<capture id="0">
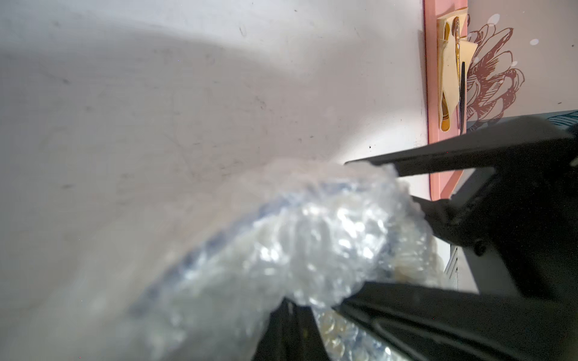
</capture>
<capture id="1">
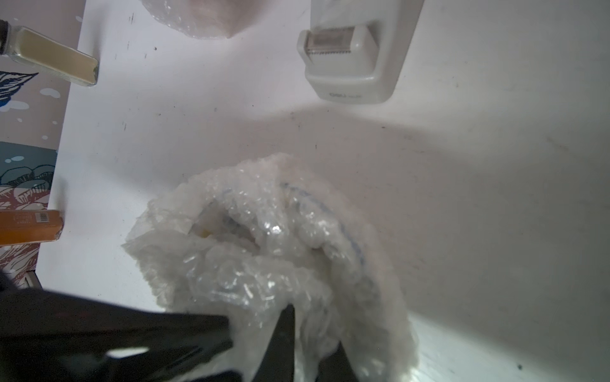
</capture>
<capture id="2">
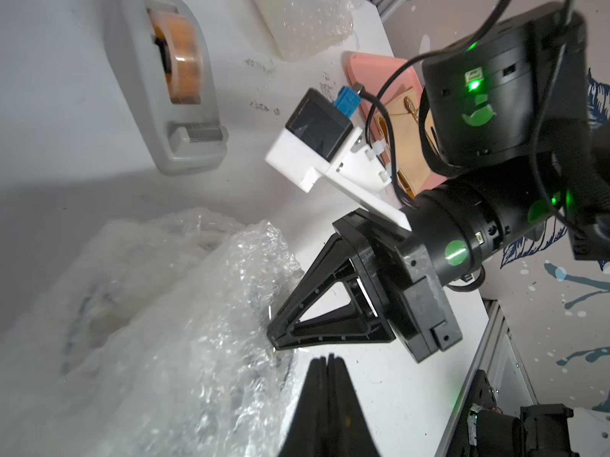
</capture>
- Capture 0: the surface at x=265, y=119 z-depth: 10.9 cm
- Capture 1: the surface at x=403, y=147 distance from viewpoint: 12.1 cm
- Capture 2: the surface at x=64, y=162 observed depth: 17.7 cm
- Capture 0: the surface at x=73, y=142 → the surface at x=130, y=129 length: 1.5 cm
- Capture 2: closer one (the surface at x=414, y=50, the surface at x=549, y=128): the surface at x=549, y=128
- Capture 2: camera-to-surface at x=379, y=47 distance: 51.3 cm
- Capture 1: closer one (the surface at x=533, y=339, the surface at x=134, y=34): the surface at x=533, y=339
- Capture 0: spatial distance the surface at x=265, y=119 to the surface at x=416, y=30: 28.9 cm
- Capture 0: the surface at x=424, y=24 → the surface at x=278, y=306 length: 38.6 cm
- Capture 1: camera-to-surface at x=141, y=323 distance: 8.3 cm
